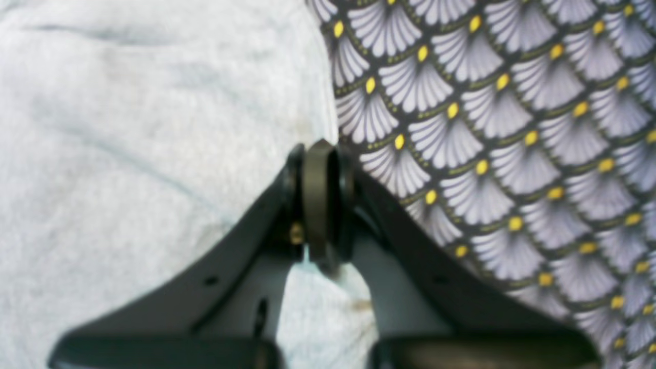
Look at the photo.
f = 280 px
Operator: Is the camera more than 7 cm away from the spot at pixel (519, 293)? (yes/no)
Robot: Yes.
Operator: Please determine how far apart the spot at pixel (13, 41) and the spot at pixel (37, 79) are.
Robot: Estimated: 1.9 cm.
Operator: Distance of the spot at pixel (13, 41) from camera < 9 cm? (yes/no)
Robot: No.
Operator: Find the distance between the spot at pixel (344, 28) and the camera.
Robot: I'd say 12.5 cm.
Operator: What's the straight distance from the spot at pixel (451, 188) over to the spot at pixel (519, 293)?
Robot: It comes to 6.2 cm.
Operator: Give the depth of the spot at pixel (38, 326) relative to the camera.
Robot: About 13.5 cm.
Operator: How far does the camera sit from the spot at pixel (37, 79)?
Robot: Estimated at 12.9 cm.
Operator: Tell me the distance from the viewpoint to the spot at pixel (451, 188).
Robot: Somewhere near 13.0 cm.
